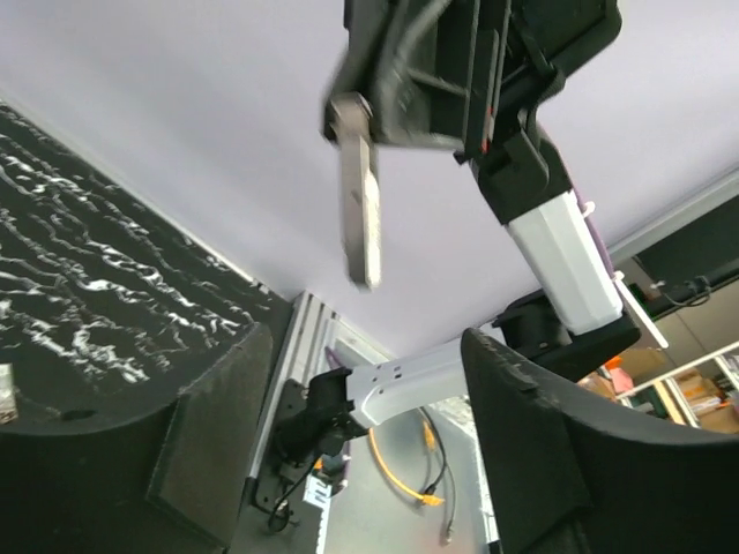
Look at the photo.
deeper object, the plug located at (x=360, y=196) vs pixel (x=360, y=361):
pixel (x=360, y=361)
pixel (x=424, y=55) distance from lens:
0.182 m
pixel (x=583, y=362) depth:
0.447 m
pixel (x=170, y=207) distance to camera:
0.723 m
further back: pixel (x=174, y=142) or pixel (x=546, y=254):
pixel (x=174, y=142)
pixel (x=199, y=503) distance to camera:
0.088 m
